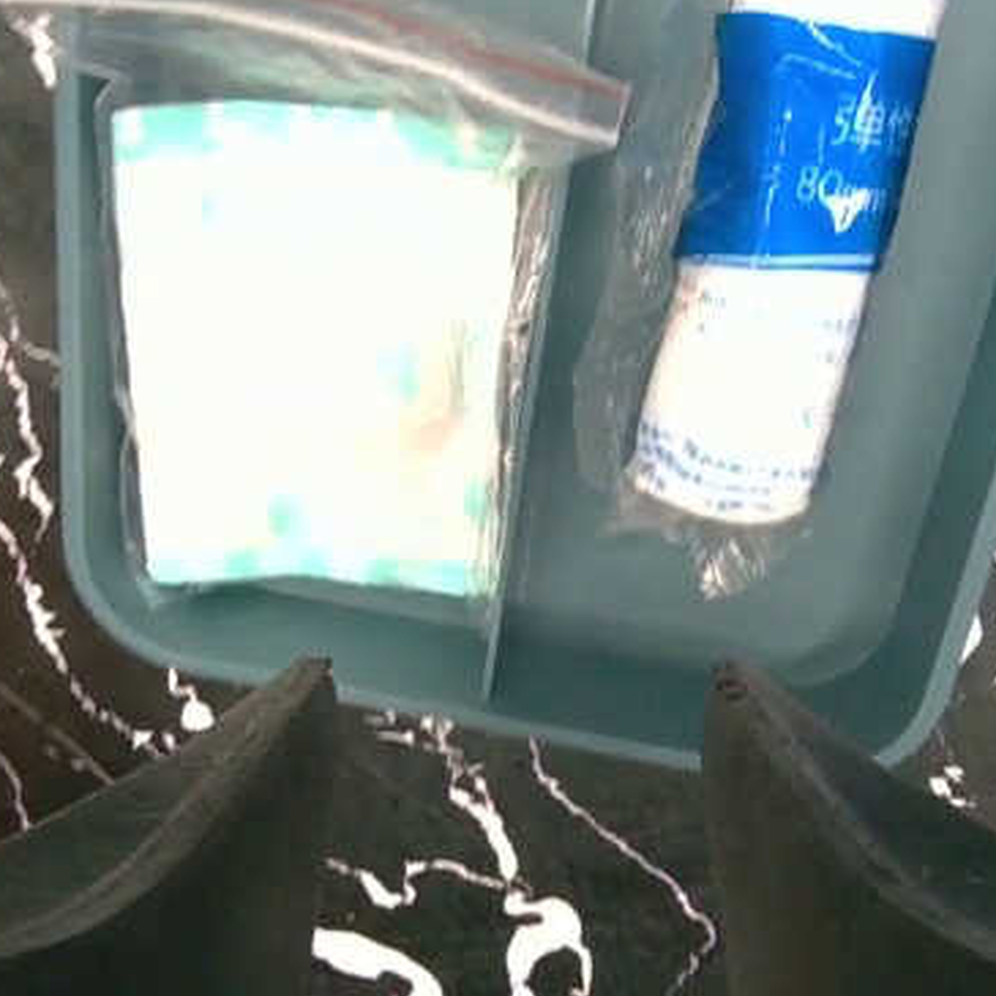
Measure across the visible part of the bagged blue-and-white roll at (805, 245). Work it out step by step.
True span ≈ 2.9 cm
Opposite edges: (684, 220), (879, 261)
Apparent span = √((879 − 684)² + (261 − 220)²) = 199 px
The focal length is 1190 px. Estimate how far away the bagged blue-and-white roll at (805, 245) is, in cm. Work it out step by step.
Depth = focal length × true span ÷ apparent span = 1190 × 2.9 ÷ 199 = 17.3 cm
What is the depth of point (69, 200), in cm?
18.4
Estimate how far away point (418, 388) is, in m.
0.210
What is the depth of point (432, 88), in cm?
17.2
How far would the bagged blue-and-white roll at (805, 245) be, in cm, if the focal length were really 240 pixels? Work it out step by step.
Depth = focal length × true span ÷ apparent span = 240 × 2.9 ÷ 199 = 3.5 cm
